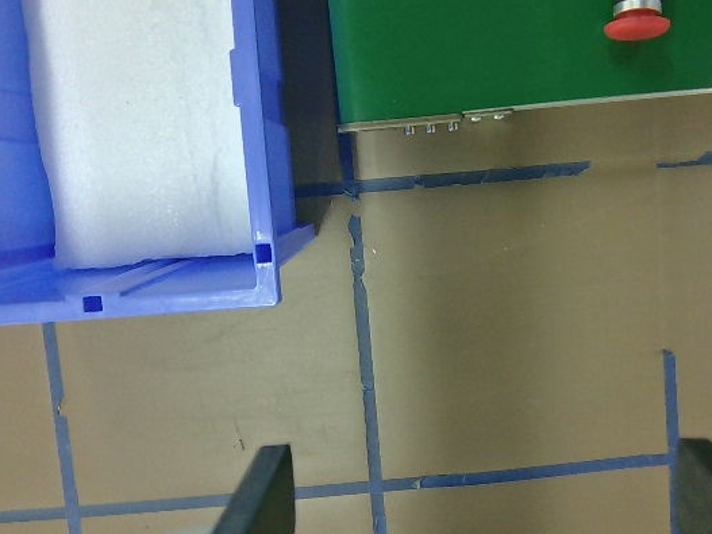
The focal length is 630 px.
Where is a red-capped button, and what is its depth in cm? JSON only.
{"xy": [635, 26], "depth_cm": 38.3}
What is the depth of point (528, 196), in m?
0.48
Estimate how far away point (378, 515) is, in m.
0.50
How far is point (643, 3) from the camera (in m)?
0.38
